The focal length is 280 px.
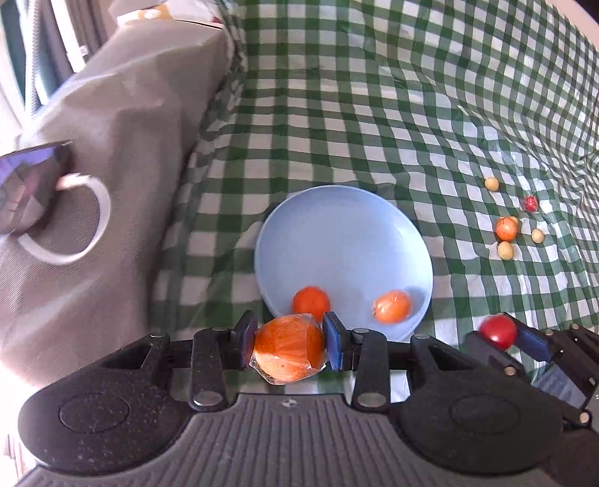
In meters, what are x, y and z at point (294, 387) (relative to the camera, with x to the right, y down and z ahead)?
(0.003, 0.130, 0.241)

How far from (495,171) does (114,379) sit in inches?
24.00

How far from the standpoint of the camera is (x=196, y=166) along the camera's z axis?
0.340 metres

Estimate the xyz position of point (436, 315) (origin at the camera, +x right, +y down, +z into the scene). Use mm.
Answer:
(169, 76, 287)

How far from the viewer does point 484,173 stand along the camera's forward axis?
1.368 feet

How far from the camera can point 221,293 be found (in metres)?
0.274

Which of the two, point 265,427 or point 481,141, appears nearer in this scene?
point 265,427

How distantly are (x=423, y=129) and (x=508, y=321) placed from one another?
420 mm

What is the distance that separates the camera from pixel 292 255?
11.78 inches

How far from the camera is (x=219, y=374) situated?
7.0 centimetres

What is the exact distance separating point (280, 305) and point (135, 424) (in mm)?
218

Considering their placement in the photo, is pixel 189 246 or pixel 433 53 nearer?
pixel 189 246

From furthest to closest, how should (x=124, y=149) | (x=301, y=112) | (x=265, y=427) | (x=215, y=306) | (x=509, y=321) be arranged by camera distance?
(x=301, y=112) → (x=215, y=306) → (x=124, y=149) → (x=509, y=321) → (x=265, y=427)

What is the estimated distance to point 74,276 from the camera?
14.2cm

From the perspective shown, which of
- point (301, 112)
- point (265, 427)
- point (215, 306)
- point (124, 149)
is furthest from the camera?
point (301, 112)

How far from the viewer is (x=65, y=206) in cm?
14.1

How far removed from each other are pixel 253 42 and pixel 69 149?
45.0cm

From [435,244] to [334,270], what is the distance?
15.1cm

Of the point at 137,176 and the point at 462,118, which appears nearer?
the point at 137,176

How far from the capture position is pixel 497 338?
0.144m

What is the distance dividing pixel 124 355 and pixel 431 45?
2.247 ft

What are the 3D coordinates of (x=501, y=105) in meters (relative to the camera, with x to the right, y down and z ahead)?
(0.526, -0.361, 0.479)

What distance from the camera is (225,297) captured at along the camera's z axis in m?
0.272
